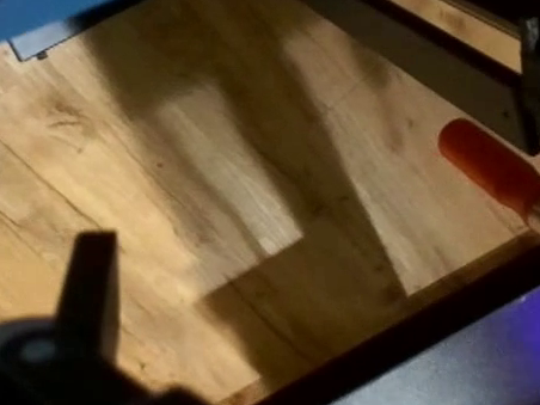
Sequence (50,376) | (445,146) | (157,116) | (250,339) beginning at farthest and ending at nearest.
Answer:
(250,339) > (157,116) > (445,146) > (50,376)

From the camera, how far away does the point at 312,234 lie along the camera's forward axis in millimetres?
1338

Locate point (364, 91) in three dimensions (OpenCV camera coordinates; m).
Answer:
(0.132, -0.158, 1.253)

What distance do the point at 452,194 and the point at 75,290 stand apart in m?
1.302

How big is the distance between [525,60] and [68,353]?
26.3 cm

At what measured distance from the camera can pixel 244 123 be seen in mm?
1211

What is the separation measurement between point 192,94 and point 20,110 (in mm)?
228

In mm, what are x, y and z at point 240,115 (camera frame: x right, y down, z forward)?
(-41, -120, 1201)

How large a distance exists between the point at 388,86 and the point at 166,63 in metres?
0.330

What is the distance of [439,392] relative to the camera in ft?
0.925

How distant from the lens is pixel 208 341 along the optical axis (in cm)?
136.5

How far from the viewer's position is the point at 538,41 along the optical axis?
0.327m

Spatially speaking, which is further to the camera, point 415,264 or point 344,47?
point 415,264

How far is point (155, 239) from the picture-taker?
1249 millimetres

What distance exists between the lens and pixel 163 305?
130.6 cm

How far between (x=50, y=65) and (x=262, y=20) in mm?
282

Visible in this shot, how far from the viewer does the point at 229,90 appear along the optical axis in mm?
1177

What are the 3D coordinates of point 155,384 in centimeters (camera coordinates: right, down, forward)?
(-17.9, 28.3, 136.9)

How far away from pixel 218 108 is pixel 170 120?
6.8 centimetres

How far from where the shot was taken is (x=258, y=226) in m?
1.298

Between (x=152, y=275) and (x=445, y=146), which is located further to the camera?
(x=152, y=275)

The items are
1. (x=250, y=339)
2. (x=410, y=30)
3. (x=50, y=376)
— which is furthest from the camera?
(x=250, y=339)

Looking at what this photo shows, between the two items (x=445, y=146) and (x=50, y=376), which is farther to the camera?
(x=445, y=146)
